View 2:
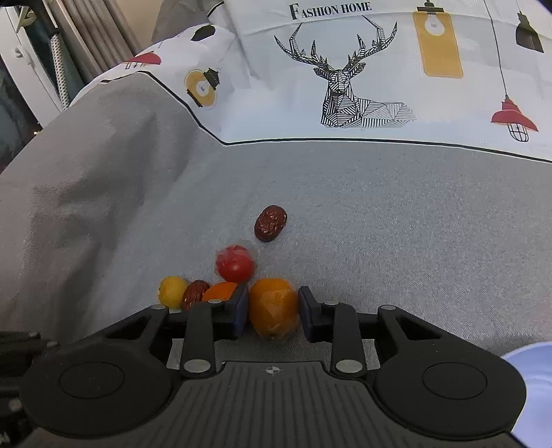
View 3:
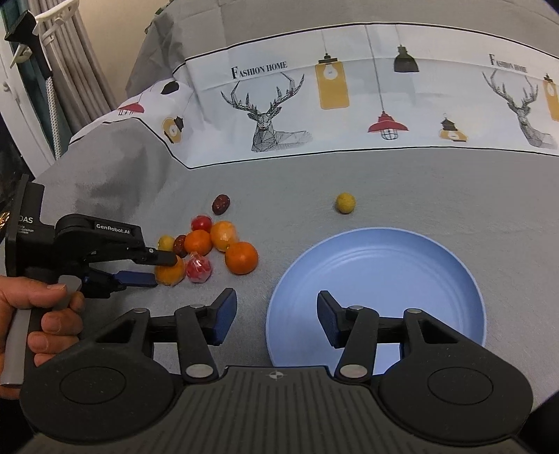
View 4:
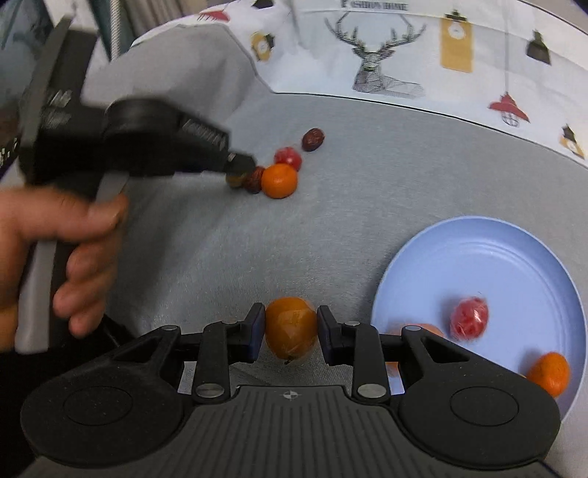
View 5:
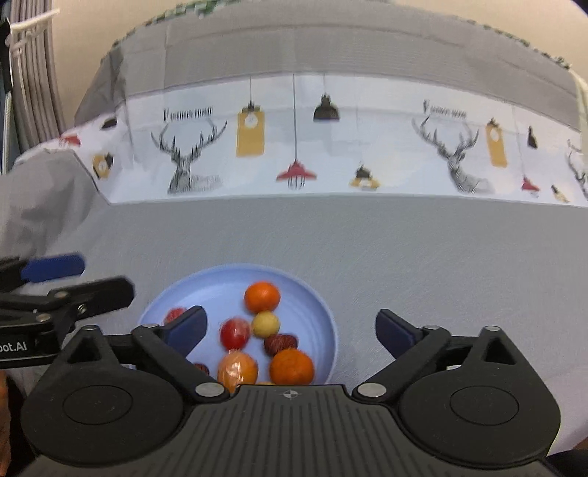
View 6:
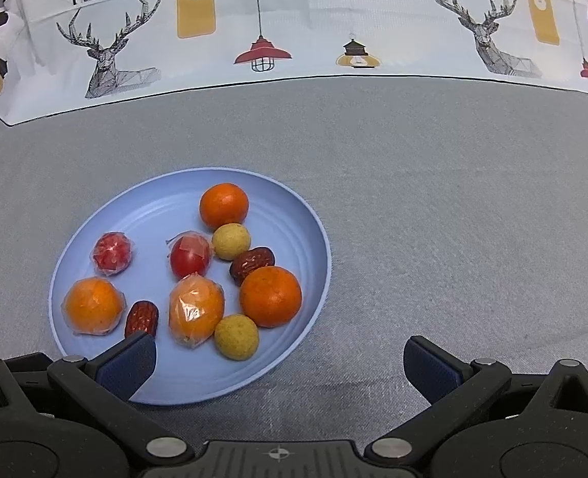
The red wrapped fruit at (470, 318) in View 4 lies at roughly 6.1 inches from the camera.
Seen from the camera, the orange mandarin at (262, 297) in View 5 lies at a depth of 10.8 inches.
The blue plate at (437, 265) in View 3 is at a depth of 9.2 inches.
